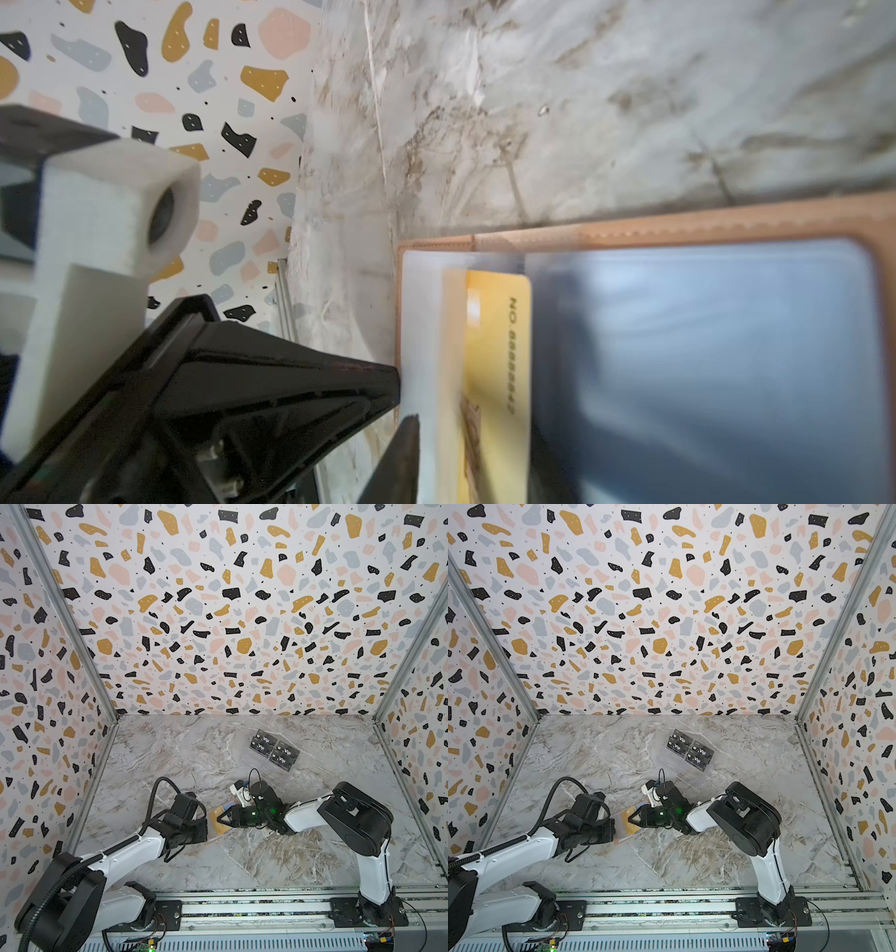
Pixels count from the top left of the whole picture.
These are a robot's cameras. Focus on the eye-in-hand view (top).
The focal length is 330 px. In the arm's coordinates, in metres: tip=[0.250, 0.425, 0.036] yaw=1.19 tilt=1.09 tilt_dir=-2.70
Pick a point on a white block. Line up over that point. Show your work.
White block: pixel (110, 216)
Where the gripper would land: (469, 433)
Gap right in the picture ≈ -0.027 m
Gap up in the picture ≈ 0.051 m
Picture right, in the arm's axes = (cos(yaw), sin(yaw)) = (cos(1.19), sin(1.19)) = (0.372, 0.928)
Picture up, in the arm's axes = (-sin(yaw), cos(yaw)) = (-0.928, 0.372)
Move = gap right * picture right + gap up * picture up = -0.027 * (0.372, 0.928) + 0.051 * (-0.928, 0.372) = (-0.057, -0.006) m
Goal = tip + move = (0.250, 0.425) + (-0.057, -0.006) = (0.193, 0.419) m
Distance to move = sqrt((-0.057)^2 + (-0.006)^2) = 0.057 m
Lined up already (within 0.02 m)? 0.057 >= 0.02, so no
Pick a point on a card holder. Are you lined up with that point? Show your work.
Card holder: pixel (719, 222)
Where the gripper would land: (469, 433)
Gap right in the picture ≈ 0.061 m
Gap up in the picture ≈ 0.048 m
Picture right, in the arm's axes = (cos(yaw), sin(yaw)) = (cos(1.19), sin(1.19)) = (0.372, 0.928)
Picture up, in the arm's axes = (-sin(yaw), cos(yaw)) = (-0.928, 0.372)
Move = gap right * picture right + gap up * picture up = 0.061 * (0.372, 0.928) + 0.048 * (-0.928, 0.372) = (-0.022, 0.074) m
Goal = tip + move = (0.250, 0.425) + (-0.022, 0.074) = (0.228, 0.499) m
Distance to move = sqrt((-0.022)^2 + 0.074^2) = 0.077 m
Lined up (within 0.02 m)? 0.077 >= 0.02, so no
